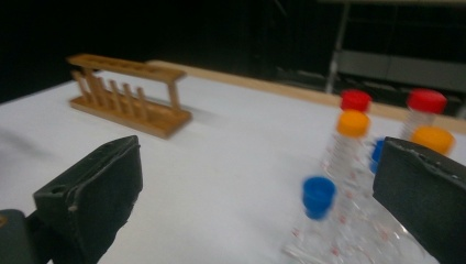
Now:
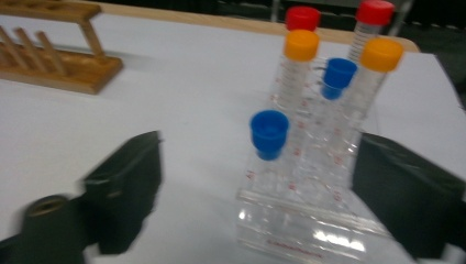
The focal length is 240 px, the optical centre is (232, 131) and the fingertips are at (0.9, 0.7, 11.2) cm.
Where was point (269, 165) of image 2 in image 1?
[315, 226]
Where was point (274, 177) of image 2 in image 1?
[318, 239]
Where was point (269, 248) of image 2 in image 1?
out of view
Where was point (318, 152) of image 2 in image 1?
[364, 224]
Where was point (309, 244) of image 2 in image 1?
out of view
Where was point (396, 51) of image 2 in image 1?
[445, 140]
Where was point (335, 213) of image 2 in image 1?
out of view
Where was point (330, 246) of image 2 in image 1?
out of view
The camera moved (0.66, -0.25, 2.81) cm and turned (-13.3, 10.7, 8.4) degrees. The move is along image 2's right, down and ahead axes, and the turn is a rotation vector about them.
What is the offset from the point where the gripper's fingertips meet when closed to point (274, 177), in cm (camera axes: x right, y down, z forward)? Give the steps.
Match in image 1: (318, 239)
Lens distortion: small
Corrected for the turn = (318, 239) rotated by (13.3, -10.7, -8.4) degrees = (275, 165)
Disparity in y = 165 - 177 = -12 px
Pixels from centre = 165 - 131 = 34 px
Depth = (focal length * move down - pixels from centre * move ahead) / disparity = (240 * (-0.25) - 34 * 2.81) / (-12) = (-60 - 95.54) / (-12) = -155.54 / (-12) = 13.0 cm
Right of the camera = (x - centre x) * depth / focal length = (274 - 232) * 13.0 / 240 = 2.3 cm
Down from the camera = (y - centre y) * depth / focal length = (177 - 131) * 13.0 / 240 = 2.5 cm
Offset = (right, down, depth) - fingertips = (2.3, 2.5, 13.0) - (0.9, 0.7, 11.2) = (1.4, 1.8, 1.8) cm
Between the fingers? no
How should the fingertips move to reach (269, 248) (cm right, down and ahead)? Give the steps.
Match in image 1: out of view, so can't triangulate
Estimated depth ~ 16.7 cm
Right of the camera = (x - centre x) * depth / focal length = (269 - 232) * 16.7 / 240 = 2.6 cm
Down from the camera = (y - centre y) * depth / focal length = (248 - 131) * 16.7 / 240 = 8.1 cm
Offset = (right, down, depth) - fingertips = (2.6, 8.1, 16.7) - (0.9, 0.7, 11.2) = (1.7, 7.4, 5.5) cm
Between the fingers? no
